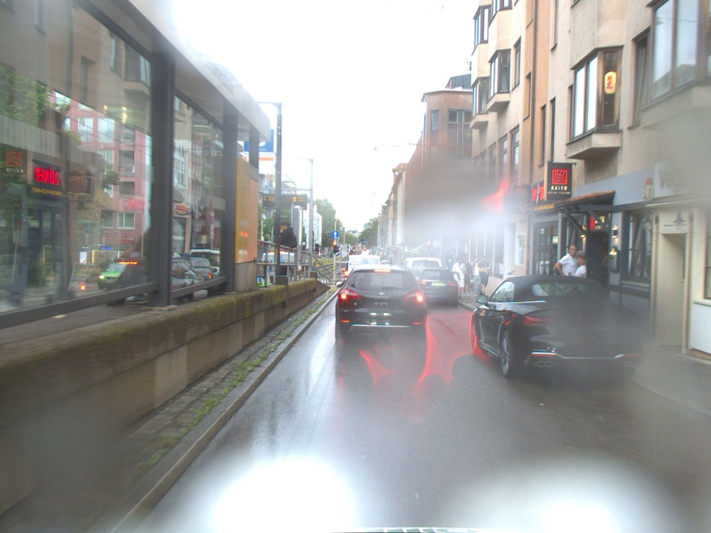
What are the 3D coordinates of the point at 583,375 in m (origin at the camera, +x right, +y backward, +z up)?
(2.91, -9.04, -1.32)

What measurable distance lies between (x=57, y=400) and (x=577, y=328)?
6.76 m

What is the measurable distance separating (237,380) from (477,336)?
18.4ft

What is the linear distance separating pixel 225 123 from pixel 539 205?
15696 millimetres

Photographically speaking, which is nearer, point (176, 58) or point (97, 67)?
point (176, 58)

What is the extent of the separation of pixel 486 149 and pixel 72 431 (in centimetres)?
3161

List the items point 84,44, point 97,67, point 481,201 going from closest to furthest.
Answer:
1. point 84,44
2. point 97,67
3. point 481,201

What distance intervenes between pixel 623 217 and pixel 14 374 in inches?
565

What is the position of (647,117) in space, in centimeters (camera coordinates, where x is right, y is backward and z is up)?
(545, -1318, 266)

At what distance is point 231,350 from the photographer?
10276 mm

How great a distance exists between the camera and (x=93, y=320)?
6.42m

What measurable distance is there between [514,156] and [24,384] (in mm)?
26205

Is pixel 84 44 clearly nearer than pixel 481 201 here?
Yes

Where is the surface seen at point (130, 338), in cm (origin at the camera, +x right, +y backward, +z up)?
(-171, -557, -53)

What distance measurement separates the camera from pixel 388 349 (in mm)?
13104

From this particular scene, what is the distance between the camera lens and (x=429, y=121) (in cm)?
7158

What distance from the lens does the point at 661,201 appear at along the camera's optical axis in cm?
1337

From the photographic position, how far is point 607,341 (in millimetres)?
9268

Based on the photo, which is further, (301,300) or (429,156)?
(429,156)

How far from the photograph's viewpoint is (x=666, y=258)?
13.6 m

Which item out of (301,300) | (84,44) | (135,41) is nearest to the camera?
(135,41)

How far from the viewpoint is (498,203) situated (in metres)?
31.5

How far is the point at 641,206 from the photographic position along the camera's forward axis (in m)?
14.7
